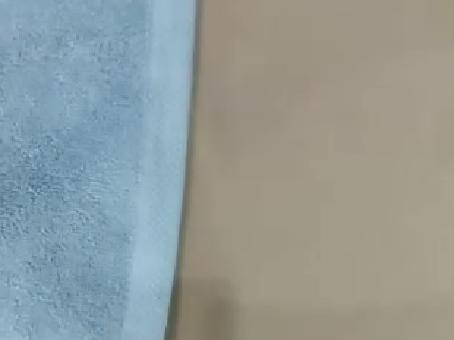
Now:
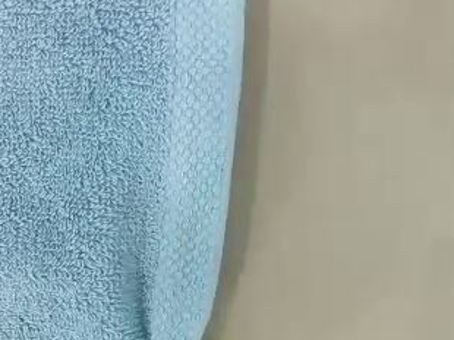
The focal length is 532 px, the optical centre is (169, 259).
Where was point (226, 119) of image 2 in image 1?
[175, 121]
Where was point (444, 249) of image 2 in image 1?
[338, 215]
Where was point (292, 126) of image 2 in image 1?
[220, 126]
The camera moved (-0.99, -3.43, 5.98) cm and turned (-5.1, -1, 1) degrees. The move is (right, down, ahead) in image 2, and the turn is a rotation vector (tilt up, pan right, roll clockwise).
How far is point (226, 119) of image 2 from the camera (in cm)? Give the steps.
Match in image 1: (175, 121)
Lens distortion: small
Without the rotation = (175, 121) rotated by (5.1, 1, -1) degrees = (182, 69)
Parallax in y = 69 - 119 = -50 px
Pixels from centre = 69 - 259 = -190 px
Depth = (focal length * move down - pixels from centre * move ahead) / parallax = (532 * (-3.43) - (-190) * 5.98) / (-50) = (-1824.76 - (-1136.2)) / (-50) = -688.56 / (-50) = 13.8 cm
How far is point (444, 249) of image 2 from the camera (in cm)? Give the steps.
Match in image 1: (338, 215)
Lens distortion: too large to triangulate
Depth by eye ~ 14.2 cm
